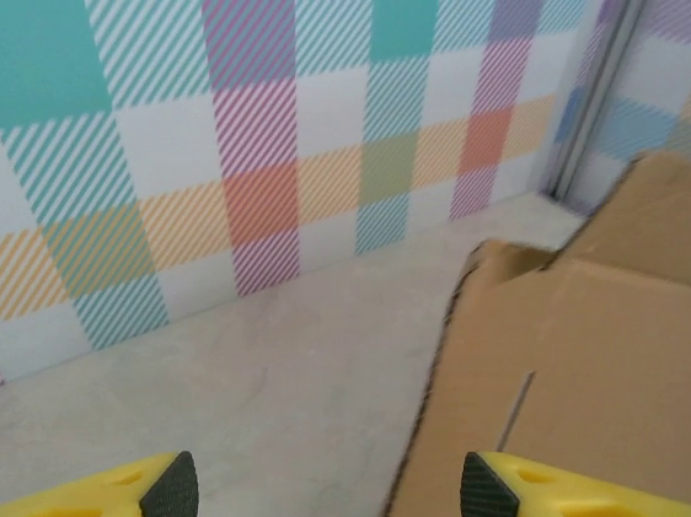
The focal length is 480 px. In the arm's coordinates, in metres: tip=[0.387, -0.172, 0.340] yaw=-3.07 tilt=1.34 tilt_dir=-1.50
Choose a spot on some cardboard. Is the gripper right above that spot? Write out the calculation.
Cardboard: pixel (589, 356)
Going straight down, the gripper lands: below the picture
Gap right in the picture ≈ 0.114 m
Gap up in the picture ≈ 0.092 m
Picture right, in the arm's axes = (cos(yaw), sin(yaw)) = (cos(-3.07), sin(-3.07)) = (-0.997, -0.072)
Picture up, in the arm's axes = (-sin(yaw), cos(yaw)) = (0.072, -0.997)
Move = gap right · picture right + gap up · picture up = 0.114 · (-0.997, -0.072) + 0.092 · (0.072, -0.997) = (-0.107, -0.100) m
New position = tip + move = (0.387, -0.172) + (-0.107, -0.100) = (0.280, -0.272) m
Distance to move = √((-0.107)² + (-0.100)²) = 0.146 m
Lined up (within 0.02 m)? 0.146 ≥ 0.02, so no
